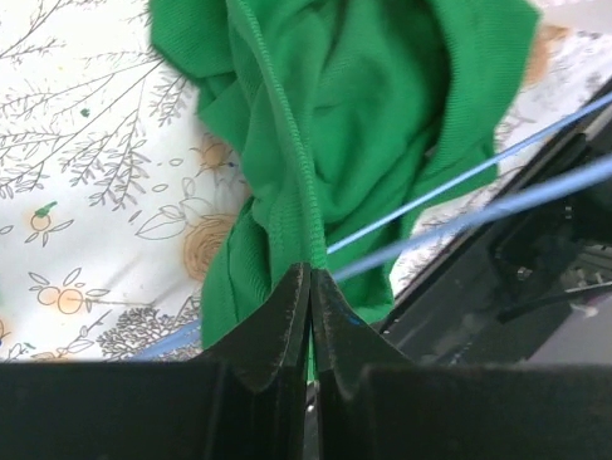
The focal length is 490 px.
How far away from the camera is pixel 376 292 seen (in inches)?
10.36

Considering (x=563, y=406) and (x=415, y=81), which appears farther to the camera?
(x=415, y=81)

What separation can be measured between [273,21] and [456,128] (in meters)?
0.103

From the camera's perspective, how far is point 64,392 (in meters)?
0.032

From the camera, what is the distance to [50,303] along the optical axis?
0.242 metres

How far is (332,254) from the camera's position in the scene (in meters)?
0.257

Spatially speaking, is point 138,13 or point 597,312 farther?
point 597,312

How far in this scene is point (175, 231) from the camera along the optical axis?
261 millimetres

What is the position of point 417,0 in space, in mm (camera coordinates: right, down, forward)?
(53, -108, 227)

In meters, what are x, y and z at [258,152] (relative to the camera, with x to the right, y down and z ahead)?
(-0.018, -0.030, 0.191)

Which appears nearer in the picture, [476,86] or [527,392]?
[527,392]

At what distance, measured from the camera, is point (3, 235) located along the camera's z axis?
8.94 inches

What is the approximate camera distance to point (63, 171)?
233mm

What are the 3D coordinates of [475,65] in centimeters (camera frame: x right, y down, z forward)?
(8.3, -8.0, 23.6)

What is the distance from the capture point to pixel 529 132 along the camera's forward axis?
0.362m

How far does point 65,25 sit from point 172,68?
0.164ft

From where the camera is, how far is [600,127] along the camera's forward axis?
1.292 ft

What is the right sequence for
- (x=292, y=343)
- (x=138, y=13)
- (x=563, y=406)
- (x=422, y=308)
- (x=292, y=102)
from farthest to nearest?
(x=422, y=308) → (x=138, y=13) → (x=292, y=102) → (x=292, y=343) → (x=563, y=406)

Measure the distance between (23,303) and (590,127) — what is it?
0.412 meters

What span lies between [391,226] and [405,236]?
0.041 feet

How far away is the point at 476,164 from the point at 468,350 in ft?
0.527

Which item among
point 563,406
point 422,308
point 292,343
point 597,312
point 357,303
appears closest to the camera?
point 563,406

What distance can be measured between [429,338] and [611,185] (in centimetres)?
17.7
